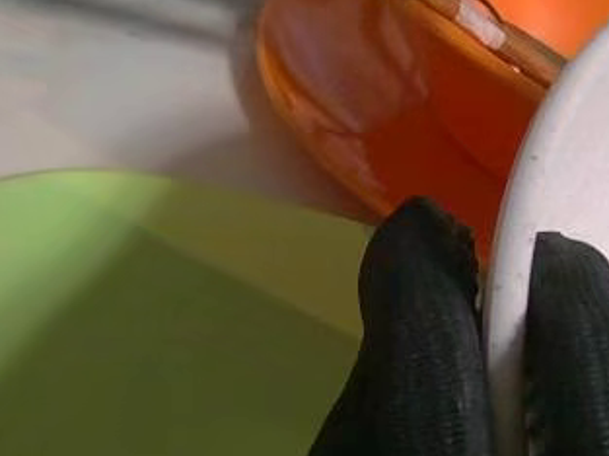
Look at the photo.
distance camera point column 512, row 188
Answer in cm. 8.5 centimetres
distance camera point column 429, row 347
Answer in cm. 6.8 centimetres
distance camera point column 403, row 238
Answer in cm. 8.4 centimetres
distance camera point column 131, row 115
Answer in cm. 24.8 centimetres
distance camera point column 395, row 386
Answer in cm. 6.5 centimetres
